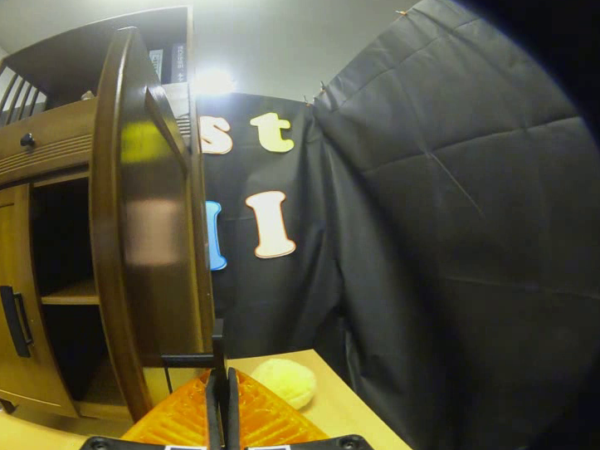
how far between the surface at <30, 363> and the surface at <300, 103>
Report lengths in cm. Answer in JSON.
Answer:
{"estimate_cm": 168.9}
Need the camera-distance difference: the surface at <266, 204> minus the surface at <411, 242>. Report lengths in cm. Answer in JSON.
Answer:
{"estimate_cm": 42.8}
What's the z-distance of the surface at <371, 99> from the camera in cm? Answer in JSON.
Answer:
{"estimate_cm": 88.3}
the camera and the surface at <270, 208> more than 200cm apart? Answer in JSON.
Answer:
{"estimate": false}
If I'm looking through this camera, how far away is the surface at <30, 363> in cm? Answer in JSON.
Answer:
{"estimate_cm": 21.7}
